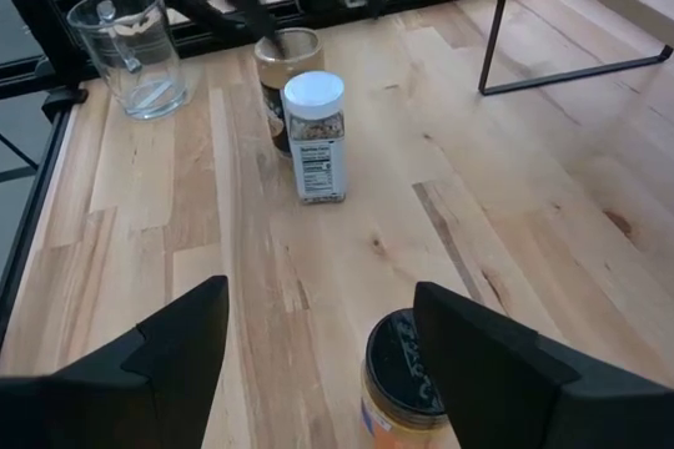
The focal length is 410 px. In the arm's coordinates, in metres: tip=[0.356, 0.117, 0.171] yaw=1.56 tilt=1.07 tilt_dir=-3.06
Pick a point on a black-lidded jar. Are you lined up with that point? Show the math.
Black-lidded jar: at (403, 373)
Spot straight below the gripper: (356, 447)
Offset right in the picture ≈ 0.025 m
Offset up in the picture ≈ 0.003 m
Picture right, in the arm's axes = (cos(yaw), sin(yaw)) = (cos(1.56), sin(1.56)) = (0.011, 1.000)
Picture up, in the arm's axes = (-sin(yaw), cos(yaw)) = (-1.000, 0.011)
Move = offset right * picture right + offset up * picture up = 0.025 * (0.011, 1.000) + 0.003 * (-1.000, 0.011) = (-0.003, 0.025) m
New position = tip + move = (0.356, 0.117) + (-0.003, 0.025) = (0.353, 0.142) m
Distance to move = sqrt((-0.003)^2 + 0.025^2) = 0.025 m
Lined up (within 0.02 m)? 0.025 >= 0.02, so no
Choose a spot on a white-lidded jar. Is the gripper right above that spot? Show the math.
White-lidded jar: at (315, 135)
Spot straight below the gripper: (356, 447)
Offset right in the picture ≈ -0.005 m
Offset up in the picture ≈ 0.196 m
Picture right, in the arm's axes = (cos(yaw), sin(yaw)) = (cos(1.56), sin(1.56)) = (0.011, 1.000)
Picture up, in the arm's axes = (-sin(yaw), cos(yaw)) = (-1.000, 0.011)
Move = offset right * picture right + offset up * picture up = -0.005 * (0.011, 1.000) + 0.196 * (-1.000, 0.011) = (-0.196, -0.003) m
New position = tip + move = (0.356, 0.117) + (-0.196, -0.003) = (0.160, 0.114) m
Distance to move = sqrt((-0.196)^2 + (-0.003)^2) = 0.196 m
Lined up (within 0.02 m)? 0.196 >= 0.02, so no
